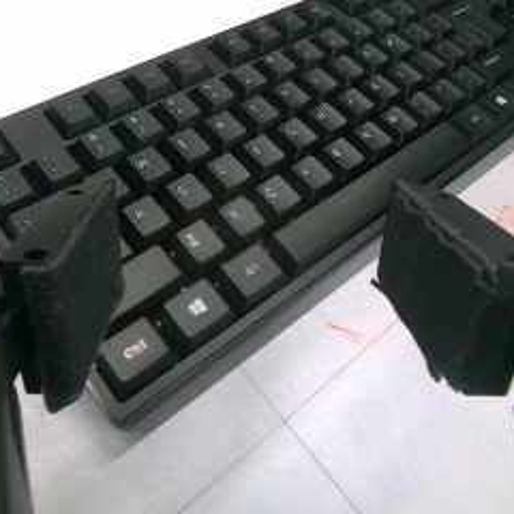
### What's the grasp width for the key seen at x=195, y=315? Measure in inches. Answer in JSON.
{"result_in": 0.8}

